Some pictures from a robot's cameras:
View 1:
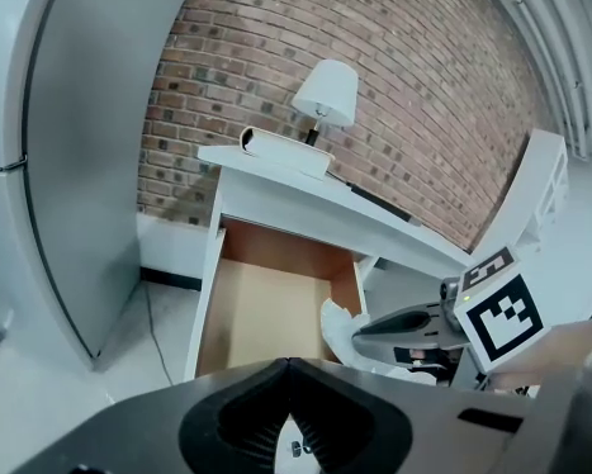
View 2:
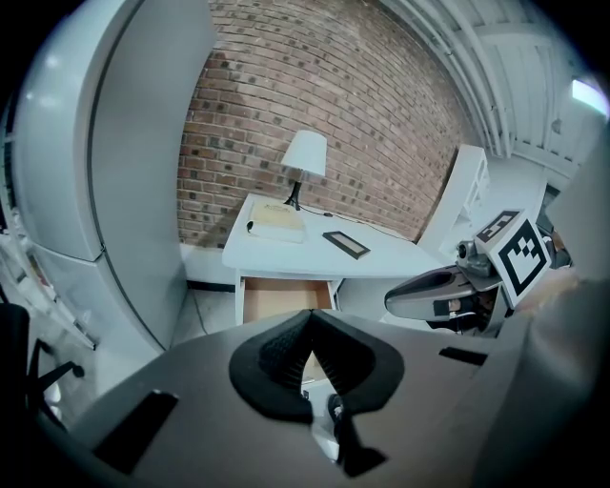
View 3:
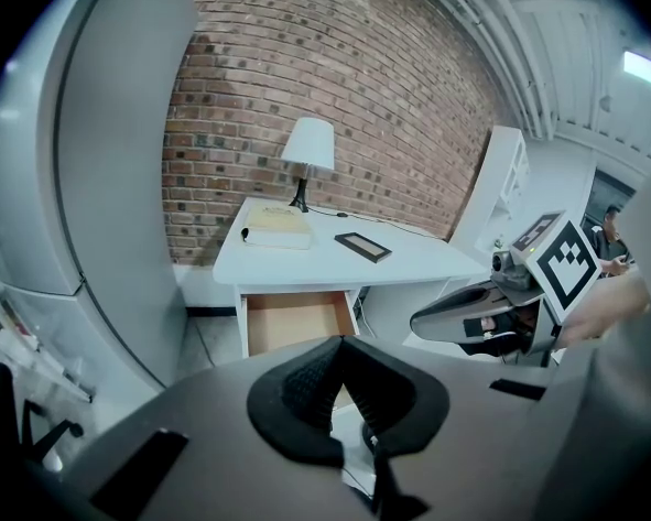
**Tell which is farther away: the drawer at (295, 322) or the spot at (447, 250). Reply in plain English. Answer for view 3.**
The spot at (447, 250) is further.

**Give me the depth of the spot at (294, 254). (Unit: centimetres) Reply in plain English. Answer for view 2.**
Roughly 35.2cm.

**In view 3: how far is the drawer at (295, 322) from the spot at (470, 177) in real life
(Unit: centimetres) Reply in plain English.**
~185.0cm

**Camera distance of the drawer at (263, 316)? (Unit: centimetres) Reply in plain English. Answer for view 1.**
Close to 35.0cm.

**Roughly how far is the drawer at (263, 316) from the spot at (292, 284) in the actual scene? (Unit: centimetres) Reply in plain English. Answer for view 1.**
Estimated: 10.5cm.

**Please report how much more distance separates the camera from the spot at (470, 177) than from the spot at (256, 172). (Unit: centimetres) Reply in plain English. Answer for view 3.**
It's 46.6cm farther away.

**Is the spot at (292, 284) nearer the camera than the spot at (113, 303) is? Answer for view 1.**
Yep

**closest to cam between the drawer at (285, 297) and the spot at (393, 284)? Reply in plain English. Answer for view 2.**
The drawer at (285, 297).

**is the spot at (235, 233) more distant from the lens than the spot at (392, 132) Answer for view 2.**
Nope

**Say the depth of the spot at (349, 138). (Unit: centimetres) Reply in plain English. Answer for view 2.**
Roughly 72.4cm.

